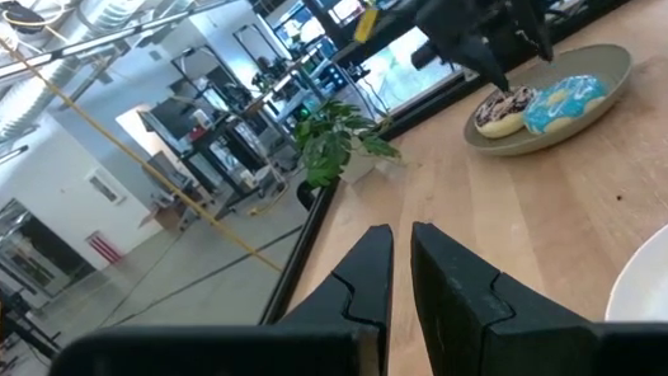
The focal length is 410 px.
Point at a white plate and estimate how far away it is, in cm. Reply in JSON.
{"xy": [655, 295], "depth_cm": 22.7}
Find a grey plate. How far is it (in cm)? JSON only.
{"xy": [602, 61], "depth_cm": 45.5}
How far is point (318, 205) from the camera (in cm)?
65.1
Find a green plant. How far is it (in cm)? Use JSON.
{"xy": [328, 130], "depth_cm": 64.7}
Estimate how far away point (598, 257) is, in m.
0.274
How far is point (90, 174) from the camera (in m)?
4.188
